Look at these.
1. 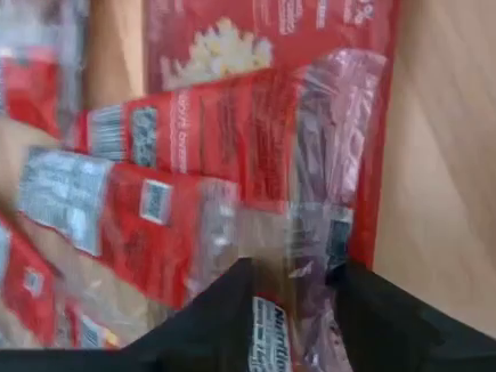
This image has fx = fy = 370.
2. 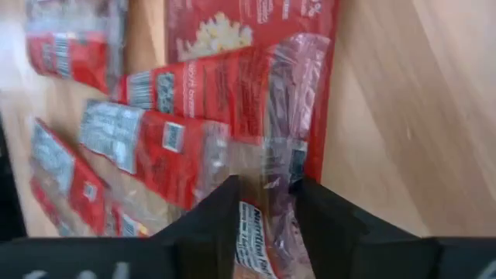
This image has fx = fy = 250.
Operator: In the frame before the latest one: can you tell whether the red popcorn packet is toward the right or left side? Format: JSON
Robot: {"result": "left"}
